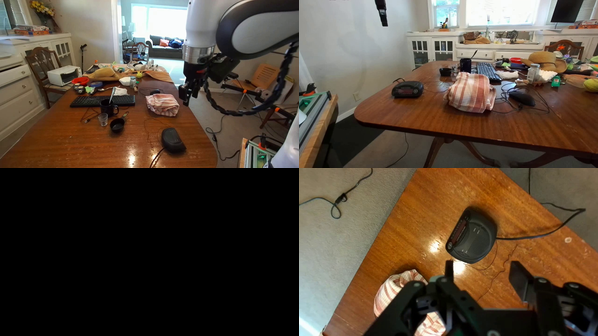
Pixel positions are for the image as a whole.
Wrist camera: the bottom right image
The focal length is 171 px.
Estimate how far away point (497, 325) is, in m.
0.074
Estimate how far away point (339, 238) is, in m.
1.554
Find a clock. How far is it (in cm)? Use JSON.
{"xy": [475, 238], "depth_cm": 42.3}
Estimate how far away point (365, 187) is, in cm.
132.6
